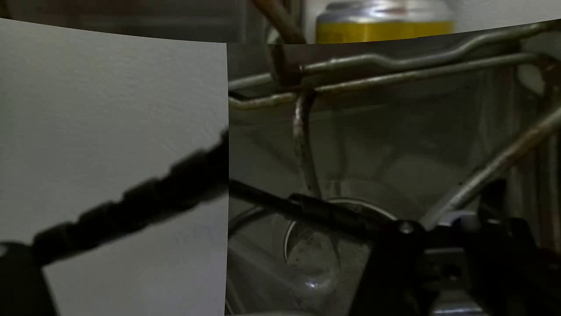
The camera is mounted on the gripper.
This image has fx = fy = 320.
How far into the scene is the surface at (118, 289), counting from the camera, in centimeters? Roughly is fine.
17
I want to know how far the surface at (1, 192) is from the camera. (Unit: centimeters) Roughly is fine.
14
Tell me the distance between the surface at (118, 289) and the surface at (1, 192). (Unit: centimeters) Roughly is fine.
7
